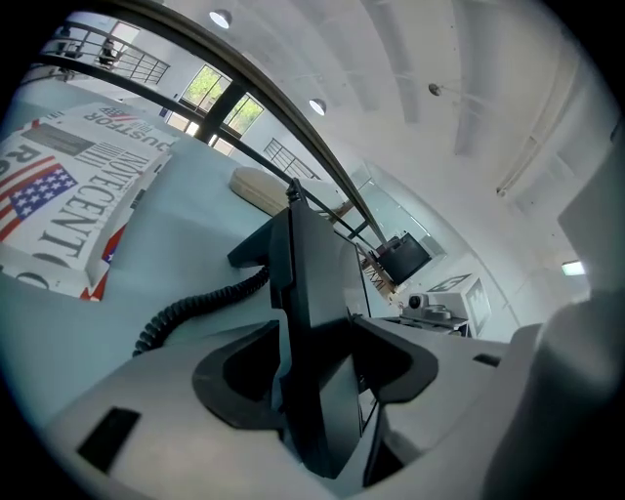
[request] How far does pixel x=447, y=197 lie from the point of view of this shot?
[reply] Roughly 220.8cm.
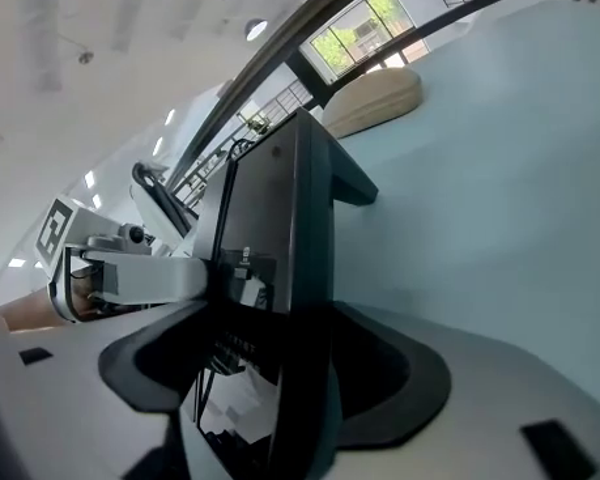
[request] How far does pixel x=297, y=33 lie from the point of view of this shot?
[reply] Roughly 36.2cm.
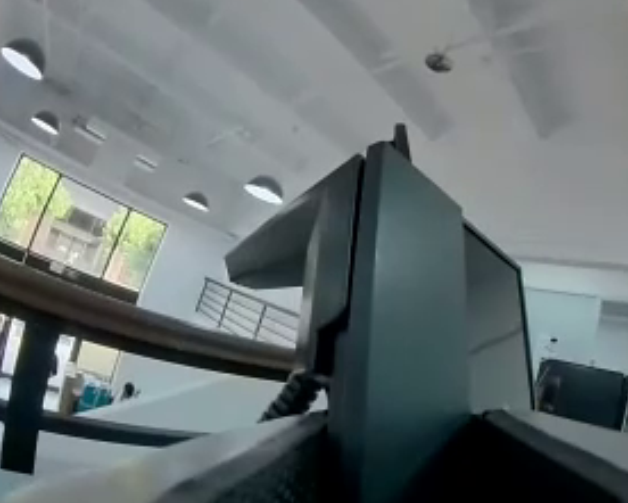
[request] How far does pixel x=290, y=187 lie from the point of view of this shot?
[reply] Roughly 618.3cm.
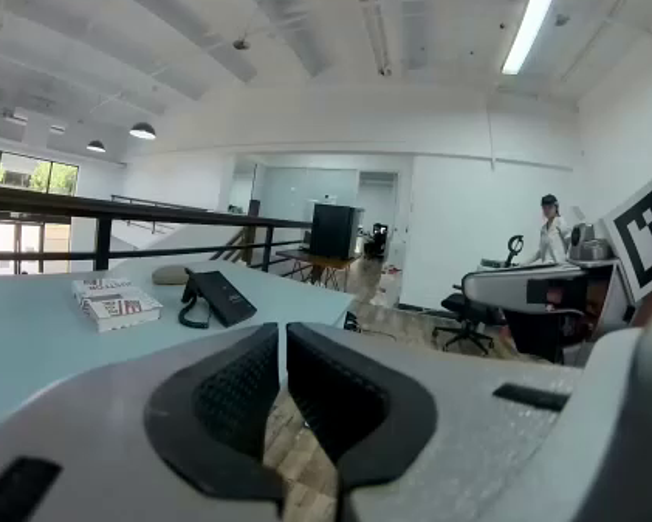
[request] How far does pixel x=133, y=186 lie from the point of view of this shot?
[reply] Roughly 485.3cm.
